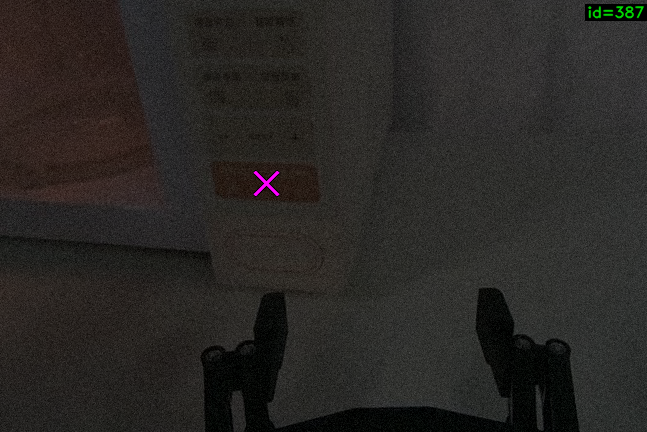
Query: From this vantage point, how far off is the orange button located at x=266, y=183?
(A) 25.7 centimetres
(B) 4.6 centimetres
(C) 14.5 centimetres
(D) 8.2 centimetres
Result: A
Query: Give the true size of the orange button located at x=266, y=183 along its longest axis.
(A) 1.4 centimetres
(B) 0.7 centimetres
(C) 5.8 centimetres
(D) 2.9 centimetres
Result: C
